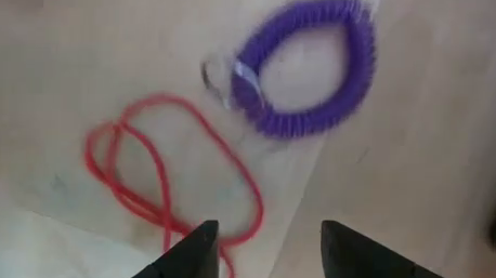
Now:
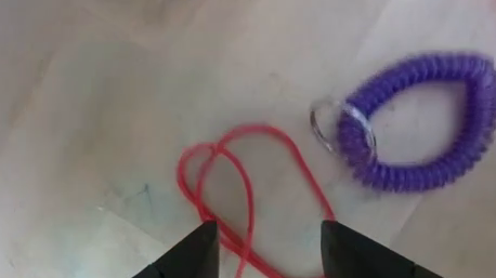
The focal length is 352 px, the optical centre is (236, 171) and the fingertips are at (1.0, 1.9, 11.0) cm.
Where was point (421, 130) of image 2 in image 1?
[312, 74]
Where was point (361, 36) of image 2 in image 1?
out of view
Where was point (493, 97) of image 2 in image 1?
[368, 34]
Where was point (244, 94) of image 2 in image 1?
[136, 67]
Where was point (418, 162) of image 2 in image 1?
[314, 105]
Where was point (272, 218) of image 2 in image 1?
[188, 185]
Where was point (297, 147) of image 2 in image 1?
[198, 111]
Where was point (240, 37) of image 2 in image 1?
[121, 9]
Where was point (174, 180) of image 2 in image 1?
[84, 165]
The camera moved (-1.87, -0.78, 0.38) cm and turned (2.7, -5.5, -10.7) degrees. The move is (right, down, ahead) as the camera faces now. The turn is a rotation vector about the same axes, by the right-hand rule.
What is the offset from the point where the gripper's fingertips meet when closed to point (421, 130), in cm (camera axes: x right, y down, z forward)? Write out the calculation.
Same point in image 1: (312, 74)
Lens distortion: small
Corrected for the turn = (312, 74) rotated by (-2.7, 5.5, 10.7) degrees = (363, 108)
Disparity in x = 363 - 421 = -58 px
Pixels from centre = 363 - 236 = 127 px
Depth = (focal length × move right - pixels from centre × move ahead) / disparity = (352 × (-1.87) - 127 × 0.38) / (-58) = (-658.24 - 48.26) / (-58) = -706.5 / (-58) = 12.2 cm
Right of the camera = (x - centre x) × depth / focal length = (421 - 236) × 12.2 / 352 = 6.4 cm
Down from the camera = (y - centre y) × depth / focal length = (130 - 171) × 12.2 / 352 = -1.4 cm
Offset = (right, down, depth) - fingertips = (6.4, -1.4, 12.2) - (1.0, 1.9, 11.0) = (5.4, -3.3, 1.2) cm
Would closing now pinch that exact spot? no
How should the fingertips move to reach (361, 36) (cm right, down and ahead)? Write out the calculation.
Same point in image 1: out of view, so can't triangulate
Depth ≈ 11.6 cm
Right of the camera = (x - centre x) × depth / focal length = (361 - 236) × 11.6 / 352 = 4.1 cm
Down from the camera = (y - centre y) × depth / focal length = (36 - 171) × 11.6 / 352 = -4.4 cm
Offset = (right, down, depth) - fingertips = (4.1, -4.4, 11.6) - (1.0, 1.9, 11.0) = (3.1, -6.3, 0.6) cm
Would closing now pinch that exact spot? no
